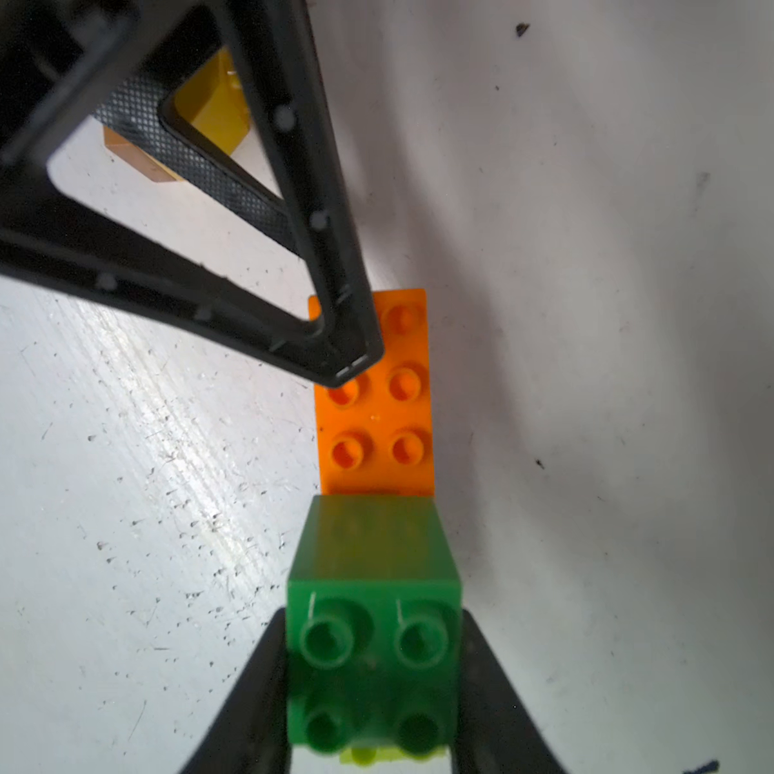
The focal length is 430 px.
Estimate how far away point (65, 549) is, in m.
0.18
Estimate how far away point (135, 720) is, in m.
0.19
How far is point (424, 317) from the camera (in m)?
0.11
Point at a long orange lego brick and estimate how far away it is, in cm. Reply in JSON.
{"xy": [376, 429], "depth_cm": 10.5}
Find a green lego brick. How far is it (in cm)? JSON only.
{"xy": [373, 604], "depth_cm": 7.1}
